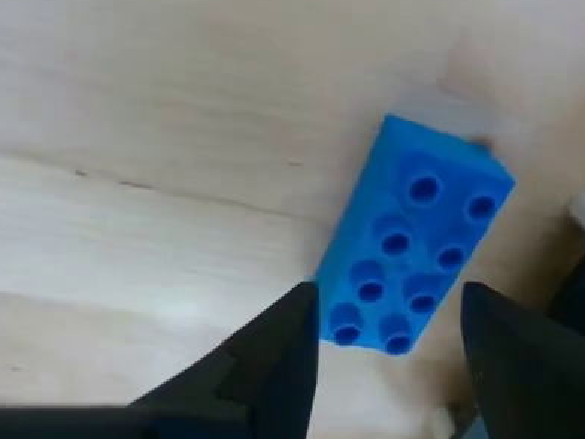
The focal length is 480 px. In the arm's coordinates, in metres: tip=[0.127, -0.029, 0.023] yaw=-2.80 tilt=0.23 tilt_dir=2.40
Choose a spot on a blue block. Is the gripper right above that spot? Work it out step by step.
Blue block: at (414, 259)
Where the gripper would land: (390, 257)
Error right in the picture ≈ 0.007 m
Error up in the picture ≈ -0.002 m
Picture right, in the arm's axes = (cos(yaw), sin(yaw)) = (cos(-2.80), sin(-2.80)) = (-0.942, -0.335)
Picture up, in the arm's axes = (-sin(yaw), cos(yaw)) = (0.335, -0.942)
Move = error right * picture right + error up * picture up = 0.007 * (-0.942, -0.335) + (-0.002) * (0.335, -0.942) = (-0.007, 0.000) m
Target = tip + move = (0.127, -0.029) + (-0.007, 0.000) = (0.120, -0.029) m
Distance to move = sqrt((-0.007)^2 + 0.000^2) = 0.007 m
Lined up (within 0.02 m)? 0.007 < 0.02, so yes
